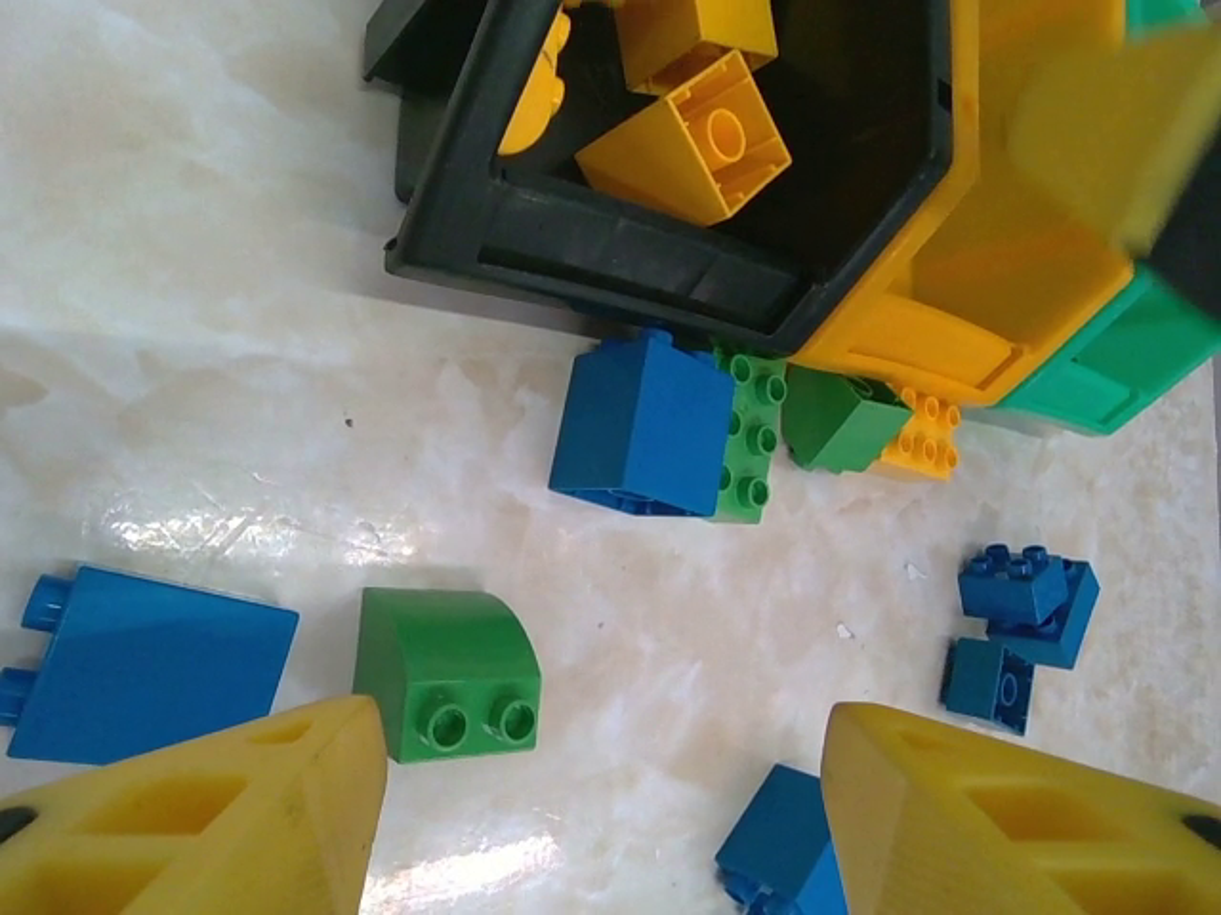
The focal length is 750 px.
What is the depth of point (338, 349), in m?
0.169
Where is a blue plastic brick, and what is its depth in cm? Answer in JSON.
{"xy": [651, 405], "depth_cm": 18.3}
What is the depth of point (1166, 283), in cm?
11.2
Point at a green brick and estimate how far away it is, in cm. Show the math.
Location: (447, 662)
Edges: (355, 675), (540, 675)
Size in pixels = 540 - 355 = 185 px
True size: about 4.0 cm
Distance = focal length * true size / size in pixels = 750 * 4.0 / 185 = 16.2 cm
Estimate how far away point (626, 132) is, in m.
0.185
